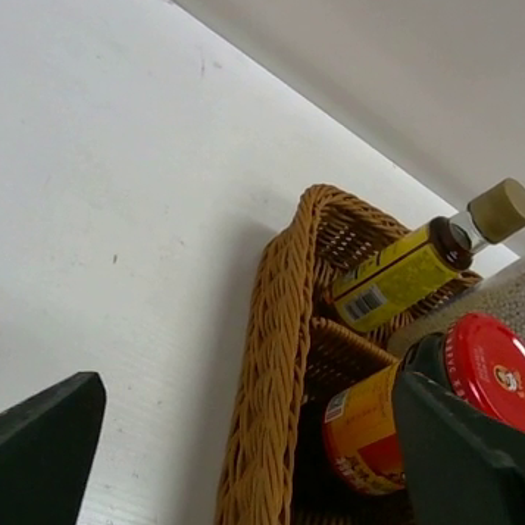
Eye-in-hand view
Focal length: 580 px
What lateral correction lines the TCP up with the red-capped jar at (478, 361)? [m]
The side offset from the fingertips to the red-capped jar at (478, 361) works out to 0.095 m right.
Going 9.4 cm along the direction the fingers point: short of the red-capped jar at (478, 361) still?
No.
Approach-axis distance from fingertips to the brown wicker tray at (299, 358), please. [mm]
Ignoring sideways offset, the brown wicker tray at (299, 358) is ahead of the fingertips along the gripper's pointing direction by 95 mm.
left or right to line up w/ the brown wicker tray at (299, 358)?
To line up with the brown wicker tray at (299, 358), the gripper must shift right.
